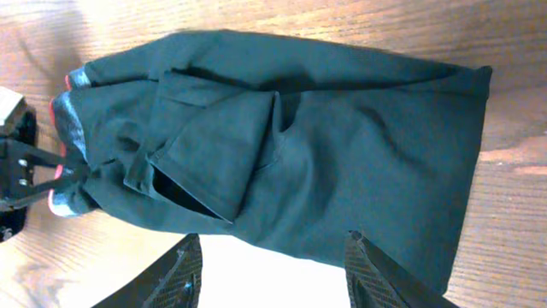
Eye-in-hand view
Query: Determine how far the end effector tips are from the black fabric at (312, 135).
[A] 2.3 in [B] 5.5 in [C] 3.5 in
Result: B
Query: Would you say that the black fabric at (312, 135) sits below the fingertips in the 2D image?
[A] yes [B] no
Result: B
